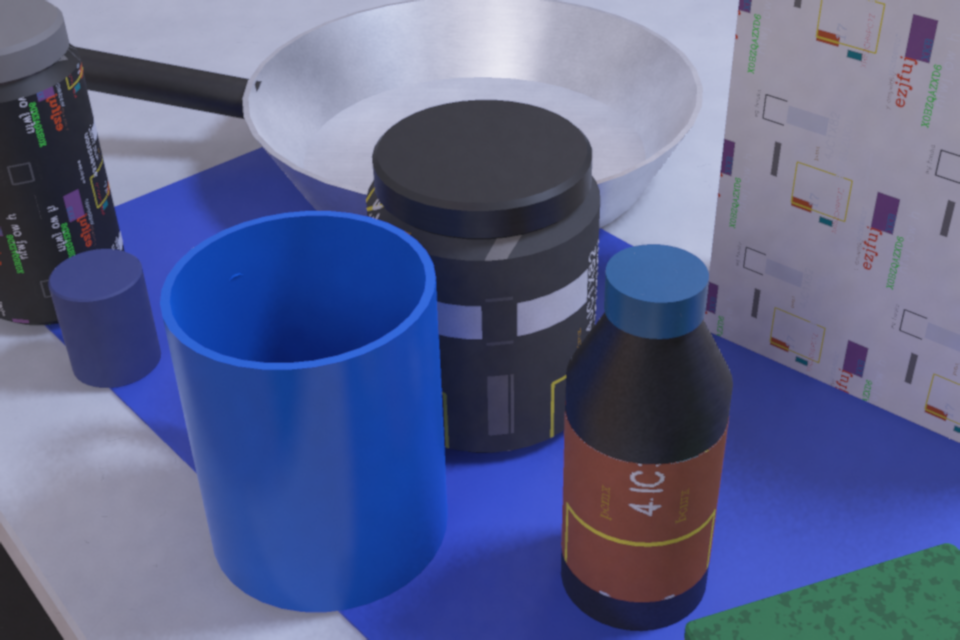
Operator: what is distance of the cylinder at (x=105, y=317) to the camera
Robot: 50.7cm
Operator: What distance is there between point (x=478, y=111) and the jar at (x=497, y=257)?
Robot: 7.4cm
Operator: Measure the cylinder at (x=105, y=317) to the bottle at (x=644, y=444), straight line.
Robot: 24.7cm
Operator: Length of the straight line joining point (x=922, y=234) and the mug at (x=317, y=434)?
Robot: 23.5cm
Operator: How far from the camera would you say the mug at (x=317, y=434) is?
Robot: 38.0cm
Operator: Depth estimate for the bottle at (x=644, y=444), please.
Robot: 36.9cm
